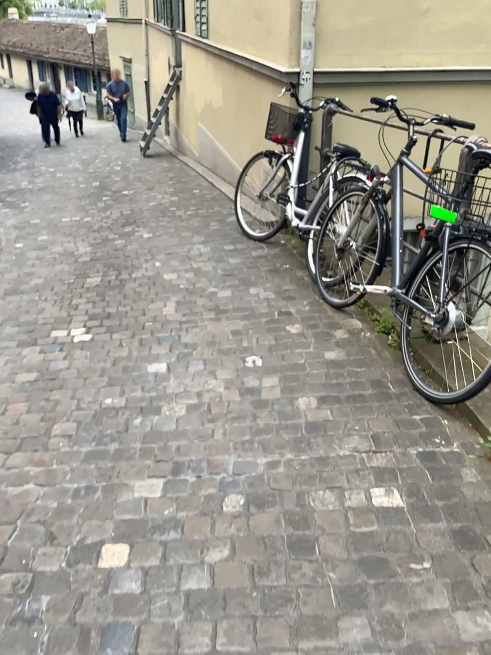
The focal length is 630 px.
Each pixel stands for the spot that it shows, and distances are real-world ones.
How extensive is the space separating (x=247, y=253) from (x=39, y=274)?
58.9 inches

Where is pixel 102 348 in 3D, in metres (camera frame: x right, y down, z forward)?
(-0.75, 0.11, 3.29)

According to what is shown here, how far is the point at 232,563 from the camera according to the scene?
190 cm

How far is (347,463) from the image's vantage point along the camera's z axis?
2324 mm

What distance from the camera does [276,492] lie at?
218 centimetres

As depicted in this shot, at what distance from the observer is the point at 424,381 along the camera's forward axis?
2.84 m

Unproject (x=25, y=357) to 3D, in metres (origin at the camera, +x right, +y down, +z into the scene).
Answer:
(-1.13, 0.15, 3.24)

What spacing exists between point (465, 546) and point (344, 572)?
39 cm

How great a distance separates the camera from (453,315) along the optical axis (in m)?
2.75

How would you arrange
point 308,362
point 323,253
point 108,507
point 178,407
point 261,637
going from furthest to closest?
point 323,253 → point 308,362 → point 178,407 → point 108,507 → point 261,637

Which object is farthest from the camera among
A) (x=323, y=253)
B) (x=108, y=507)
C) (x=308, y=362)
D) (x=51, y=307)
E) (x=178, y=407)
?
(x=323, y=253)

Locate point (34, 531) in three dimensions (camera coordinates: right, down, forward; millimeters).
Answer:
(-682, 658, 2048)

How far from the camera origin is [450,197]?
9.60 ft

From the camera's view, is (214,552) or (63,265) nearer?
(214,552)

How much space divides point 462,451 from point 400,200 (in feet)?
4.28

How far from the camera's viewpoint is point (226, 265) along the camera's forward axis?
4465mm

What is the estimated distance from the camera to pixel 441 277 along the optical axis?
2.80 metres

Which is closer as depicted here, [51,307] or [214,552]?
[214,552]

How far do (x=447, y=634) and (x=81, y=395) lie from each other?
1796 millimetres

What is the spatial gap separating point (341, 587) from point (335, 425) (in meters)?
0.83

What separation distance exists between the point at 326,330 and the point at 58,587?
2.00 m

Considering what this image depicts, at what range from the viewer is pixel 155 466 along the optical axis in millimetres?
2346

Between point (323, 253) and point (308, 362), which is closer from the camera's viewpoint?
point (308, 362)
